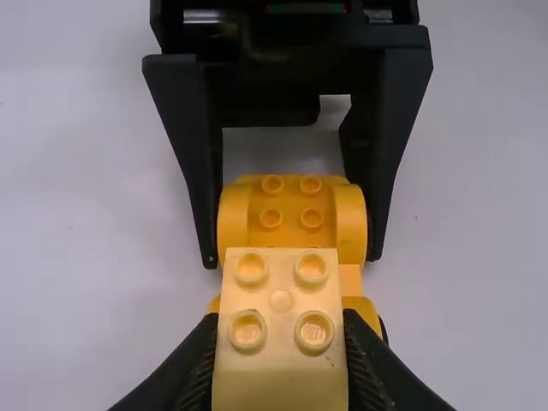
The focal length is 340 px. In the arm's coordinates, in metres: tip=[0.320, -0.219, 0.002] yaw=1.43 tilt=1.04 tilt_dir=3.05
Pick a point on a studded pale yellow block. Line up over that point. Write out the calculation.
Studded pale yellow block: at (280, 359)
Spot straight below the gripper: (283, 329)
Gap right in the picture ≈ 0.000 m
Gap up in the picture ≈ -0.009 m
Picture right, in the arm's axes = (cos(yaw), sin(yaw)) = (cos(1.43), sin(1.43)) = (0.140, 0.990)
Picture up, in the arm's axes = (-sin(yaw), cos(yaw)) = (-0.990, 0.140)
Move = gap right × picture right + gap up × picture up = 0.000 × (0.140, 0.990) + (-0.009) × (-0.990, 0.140) = (0.009, -0.001) m
New position = tip + move = (0.320, -0.219) + (0.009, -0.001) = (0.329, -0.220) m
Distance to move = √(0.009² + (-0.001)²) = 0.009 m
Lined up before the move (within 0.02 m)? 0.009 < 0.02, so yes
